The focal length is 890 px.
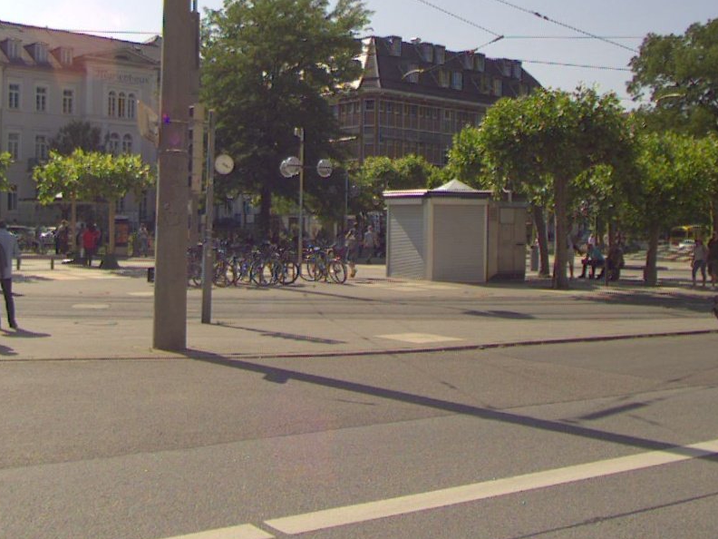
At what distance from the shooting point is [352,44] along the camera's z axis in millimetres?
48282

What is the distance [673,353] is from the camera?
512 inches

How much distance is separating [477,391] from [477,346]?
12.7ft

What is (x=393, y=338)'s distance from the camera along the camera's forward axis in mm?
13340

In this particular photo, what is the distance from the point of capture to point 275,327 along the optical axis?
14.3 meters

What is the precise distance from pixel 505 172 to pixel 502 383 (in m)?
16.5

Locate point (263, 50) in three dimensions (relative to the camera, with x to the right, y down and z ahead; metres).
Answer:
(-5.33, -11.69, 48.83)

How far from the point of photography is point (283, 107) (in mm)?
47379

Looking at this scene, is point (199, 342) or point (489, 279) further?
point (489, 279)

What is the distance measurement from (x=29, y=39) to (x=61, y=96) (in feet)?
16.9

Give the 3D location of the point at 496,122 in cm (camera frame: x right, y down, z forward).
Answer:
(386, -411, 2645)

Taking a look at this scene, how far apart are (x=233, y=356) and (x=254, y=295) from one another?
971cm

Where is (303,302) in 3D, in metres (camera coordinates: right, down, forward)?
(-1.23, 0.68, 19.37)

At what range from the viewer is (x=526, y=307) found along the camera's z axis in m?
20.5

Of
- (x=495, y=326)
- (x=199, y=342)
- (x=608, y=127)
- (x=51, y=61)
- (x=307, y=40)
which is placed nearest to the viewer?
(x=199, y=342)

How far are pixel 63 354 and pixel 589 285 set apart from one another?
19.5 metres

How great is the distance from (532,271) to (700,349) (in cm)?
2035

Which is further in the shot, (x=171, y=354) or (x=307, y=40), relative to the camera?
(x=307, y=40)

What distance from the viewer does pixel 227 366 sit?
997 centimetres

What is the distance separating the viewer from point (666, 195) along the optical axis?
30.2 metres

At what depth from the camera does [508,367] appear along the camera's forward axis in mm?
10953

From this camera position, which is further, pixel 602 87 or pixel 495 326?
pixel 602 87

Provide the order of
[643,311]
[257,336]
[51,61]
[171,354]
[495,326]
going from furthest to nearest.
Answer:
[51,61] → [643,311] → [495,326] → [257,336] → [171,354]
